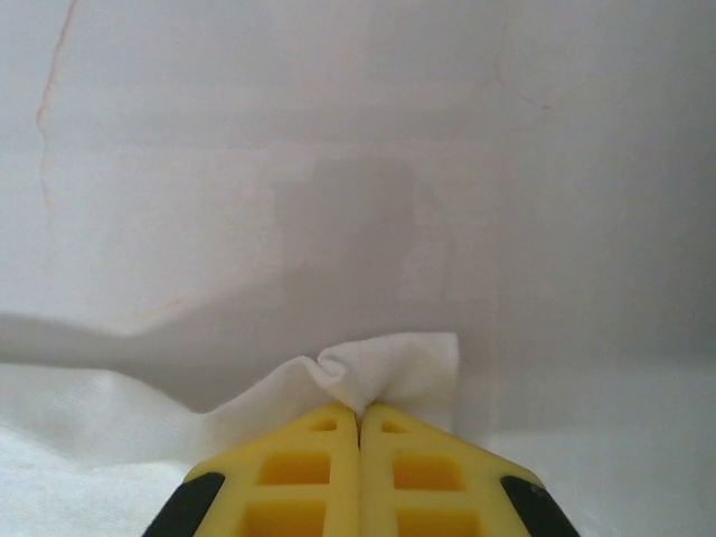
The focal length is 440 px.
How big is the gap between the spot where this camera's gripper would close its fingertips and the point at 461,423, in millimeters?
22

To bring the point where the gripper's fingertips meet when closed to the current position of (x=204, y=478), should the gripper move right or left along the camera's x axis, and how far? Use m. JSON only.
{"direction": "left", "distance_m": 0.023}

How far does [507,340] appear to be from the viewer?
94mm

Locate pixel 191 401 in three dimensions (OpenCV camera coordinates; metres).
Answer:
(-0.035, 0.028, 0.094)

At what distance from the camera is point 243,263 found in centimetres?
9.0

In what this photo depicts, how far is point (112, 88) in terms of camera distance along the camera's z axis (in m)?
0.085

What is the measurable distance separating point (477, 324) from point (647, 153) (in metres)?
0.050

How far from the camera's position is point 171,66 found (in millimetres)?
84

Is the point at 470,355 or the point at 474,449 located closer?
the point at 474,449

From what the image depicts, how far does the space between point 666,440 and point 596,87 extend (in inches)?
3.11

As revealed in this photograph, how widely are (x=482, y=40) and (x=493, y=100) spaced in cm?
1.2

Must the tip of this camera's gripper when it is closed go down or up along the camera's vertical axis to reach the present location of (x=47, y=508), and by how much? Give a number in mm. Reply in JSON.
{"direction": "down", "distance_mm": 20}

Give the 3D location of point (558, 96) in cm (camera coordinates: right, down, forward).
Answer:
(4.1, -3.4, 8.7)

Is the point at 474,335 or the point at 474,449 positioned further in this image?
the point at 474,335

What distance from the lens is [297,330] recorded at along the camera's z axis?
92 millimetres

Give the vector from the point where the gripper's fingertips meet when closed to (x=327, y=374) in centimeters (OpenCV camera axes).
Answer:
(-0.7, -1.2, -0.4)

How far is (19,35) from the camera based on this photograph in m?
0.083

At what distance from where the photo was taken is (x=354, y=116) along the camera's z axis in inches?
3.42

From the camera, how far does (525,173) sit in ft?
0.293

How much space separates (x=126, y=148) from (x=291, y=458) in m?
0.067

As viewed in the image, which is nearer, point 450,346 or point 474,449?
point 474,449

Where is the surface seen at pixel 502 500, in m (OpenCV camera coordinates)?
(0.020, 0.031, 0.058)

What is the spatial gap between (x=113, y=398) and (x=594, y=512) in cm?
11.0

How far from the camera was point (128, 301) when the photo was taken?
90mm

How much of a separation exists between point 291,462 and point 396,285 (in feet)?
0.129
